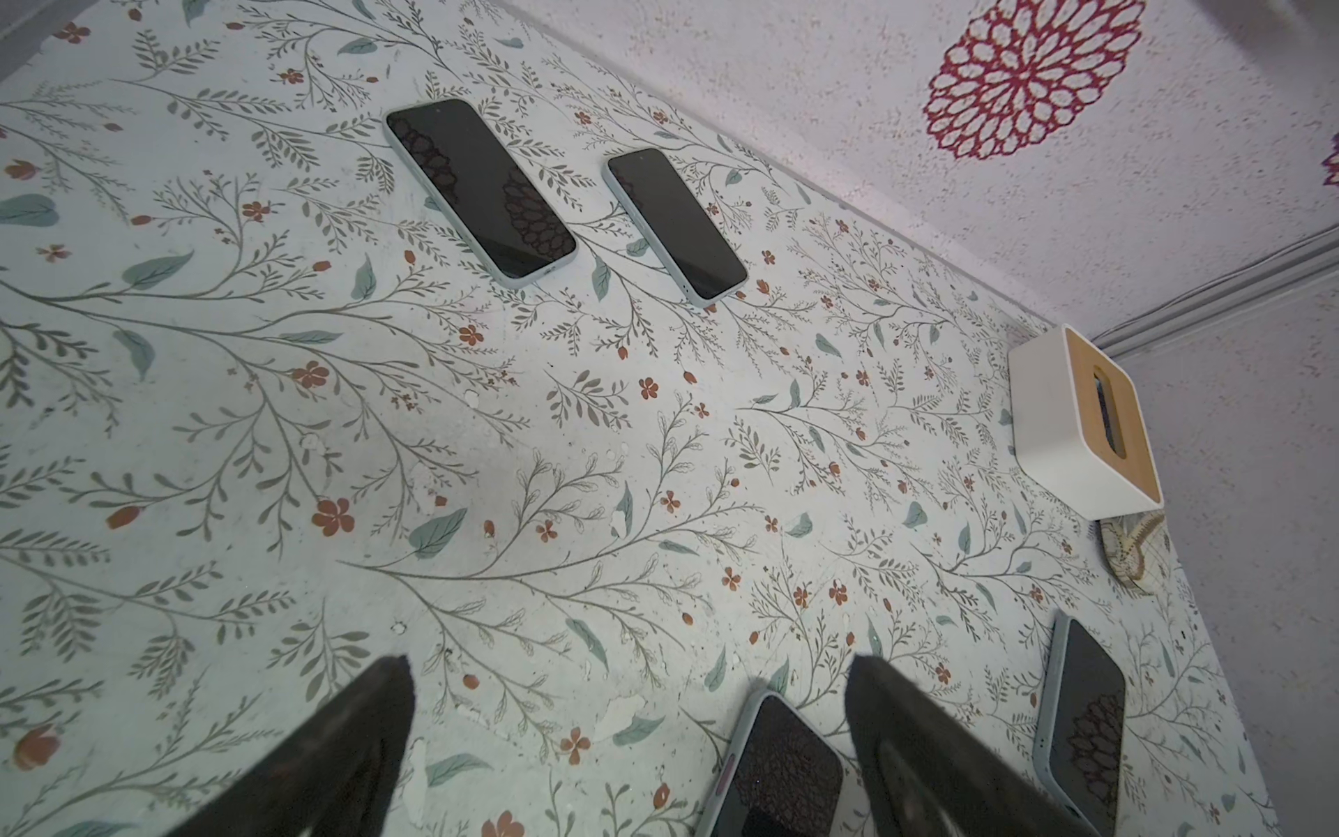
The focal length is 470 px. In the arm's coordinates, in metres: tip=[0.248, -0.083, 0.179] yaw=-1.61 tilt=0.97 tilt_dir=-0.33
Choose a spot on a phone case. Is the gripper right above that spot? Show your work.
Phone case: pixel (504, 280)
Going straight down, the gripper lands at: (491, 668)
Offset right in the image: about -0.018 m, ignoring height (the point only appears right of the landing spot because of the viewpoint)
Offset up in the image: about 0.224 m
Image right, in the arm's axes = (cos(yaw), sin(yaw)) = (cos(-1.61), sin(-1.61)) = (-0.039, -0.999)
Image up, in the arm's axes = (-sin(yaw), cos(yaw)) = (0.999, -0.039)
Move = offset right * image right + offset up * image up = -0.018 * (-0.039, -0.999) + 0.224 * (0.999, -0.039) = (0.224, 0.009) m
Target = tip + move = (0.248, -0.083) + (0.224, 0.009) = (0.472, -0.074) m
Distance to move = sqrt(0.224^2 + 0.009^2) = 0.224 m
Lined up (within 0.02 m)? 0.224 >= 0.02, so no
